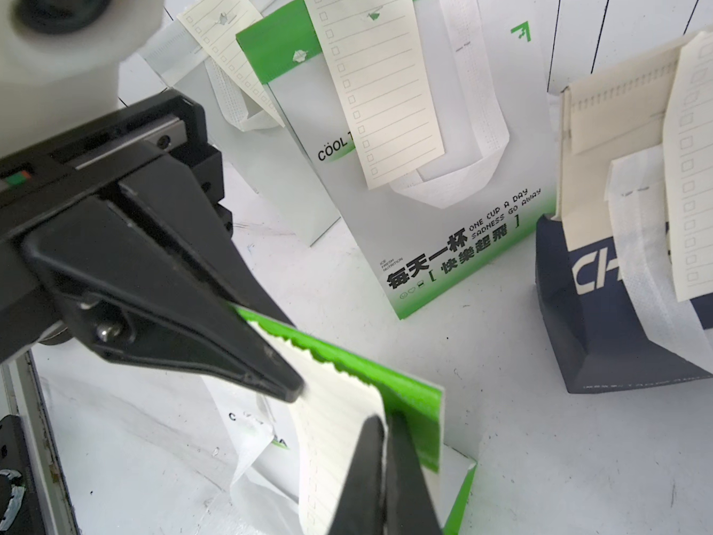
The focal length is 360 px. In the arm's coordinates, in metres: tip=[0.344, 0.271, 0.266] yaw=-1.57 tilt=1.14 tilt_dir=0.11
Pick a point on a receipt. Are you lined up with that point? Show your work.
Receipt: at (328, 410)
Going straight down, the gripper lands at: (452, 502)
Gap right in the image: about -0.018 m
Gap up in the image: about 0.008 m
Image right, in the arm's axes = (cos(yaw), sin(yaw)) = (cos(-1.57), sin(-1.57)) = (0.001, -1.000)
Image up, in the arm's axes = (-sin(yaw), cos(yaw)) = (1.000, 0.001)
Move = gap right * image right + gap up * image up = -0.018 * (0.001, -1.000) + 0.008 * (1.000, 0.001) = (0.008, 0.018) m
New position = tip + move = (0.344, 0.271) + (0.008, 0.018) = (0.352, 0.289) m
Length of the move = sqrt(0.008^2 + 0.018^2) = 0.01970 m
Lined up (within 0.02 m)? 0.01970 < 0.02, so yes
